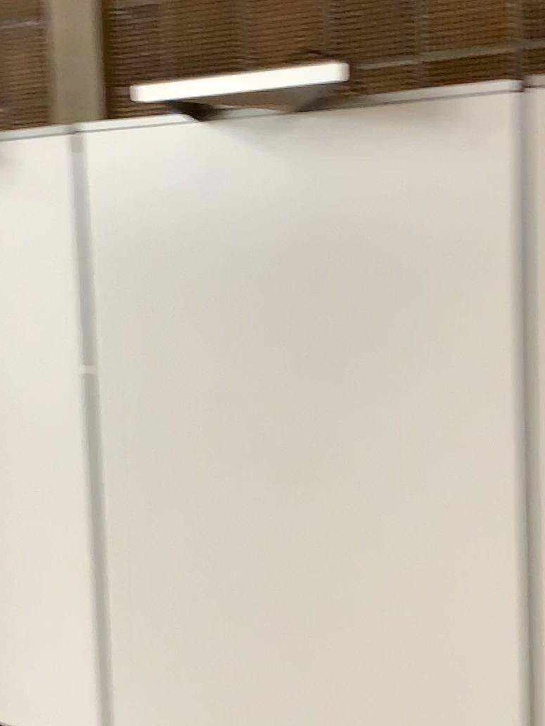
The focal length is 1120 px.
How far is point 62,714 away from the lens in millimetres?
3352

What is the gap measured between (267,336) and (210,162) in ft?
1.55

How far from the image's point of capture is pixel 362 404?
2.73m

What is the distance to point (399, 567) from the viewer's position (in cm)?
275

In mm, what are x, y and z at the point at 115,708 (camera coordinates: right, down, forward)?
(-453, 997, 3241)

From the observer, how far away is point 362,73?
2.87 m

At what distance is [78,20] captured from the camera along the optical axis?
132 inches

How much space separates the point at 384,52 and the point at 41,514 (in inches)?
64.5

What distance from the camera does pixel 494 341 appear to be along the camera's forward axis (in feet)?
8.39

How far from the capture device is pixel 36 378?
10.6 ft

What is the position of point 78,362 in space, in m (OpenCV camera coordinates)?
(-0.55, 0.00, 3.13)

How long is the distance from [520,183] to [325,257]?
0.50m

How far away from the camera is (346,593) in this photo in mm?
2818

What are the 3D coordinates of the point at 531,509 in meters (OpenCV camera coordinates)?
(0.58, 0.33, 2.57)

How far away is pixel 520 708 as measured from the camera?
8.66 feet
